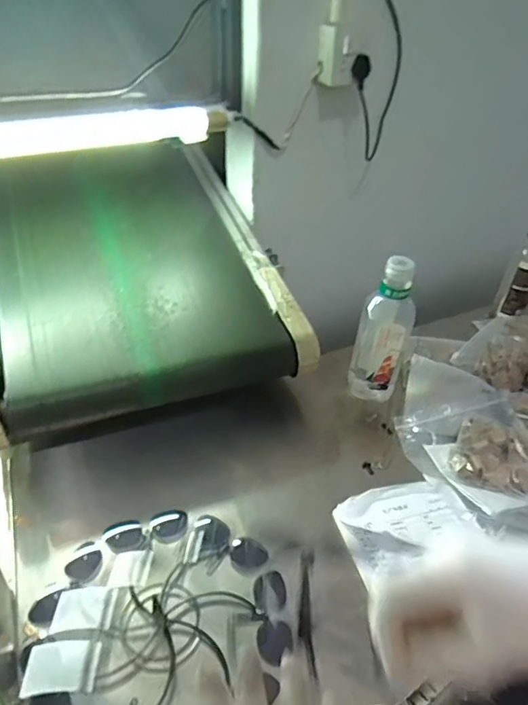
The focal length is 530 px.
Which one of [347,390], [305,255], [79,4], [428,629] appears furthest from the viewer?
[79,4]

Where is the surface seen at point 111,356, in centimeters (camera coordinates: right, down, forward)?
(-21.3, 0.5, 74.3)

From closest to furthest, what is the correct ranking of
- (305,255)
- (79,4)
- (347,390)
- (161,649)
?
(161,649)
(347,390)
(305,255)
(79,4)

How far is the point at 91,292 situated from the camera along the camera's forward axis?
2.690ft

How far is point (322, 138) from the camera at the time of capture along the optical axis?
3.109 ft

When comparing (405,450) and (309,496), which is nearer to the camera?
(309,496)

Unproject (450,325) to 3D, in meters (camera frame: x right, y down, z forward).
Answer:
(0.374, -0.054, 1.068)

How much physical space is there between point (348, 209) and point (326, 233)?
6.6cm

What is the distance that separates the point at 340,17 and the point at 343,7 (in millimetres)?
13

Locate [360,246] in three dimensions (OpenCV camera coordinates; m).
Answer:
(0.211, -0.232, 1.163)

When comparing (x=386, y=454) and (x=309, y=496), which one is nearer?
(x=309, y=496)

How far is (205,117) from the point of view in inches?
32.13

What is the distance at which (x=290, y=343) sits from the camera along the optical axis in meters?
0.798

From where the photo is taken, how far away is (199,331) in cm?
79.2

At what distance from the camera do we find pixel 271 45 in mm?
846

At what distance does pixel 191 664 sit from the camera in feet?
1.821

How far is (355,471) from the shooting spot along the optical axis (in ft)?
2.529

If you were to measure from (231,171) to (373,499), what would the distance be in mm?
656

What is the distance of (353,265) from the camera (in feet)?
3.846

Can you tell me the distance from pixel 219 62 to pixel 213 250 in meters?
0.315

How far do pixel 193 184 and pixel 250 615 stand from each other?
809mm

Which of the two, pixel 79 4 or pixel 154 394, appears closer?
pixel 154 394

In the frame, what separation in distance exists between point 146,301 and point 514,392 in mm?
612
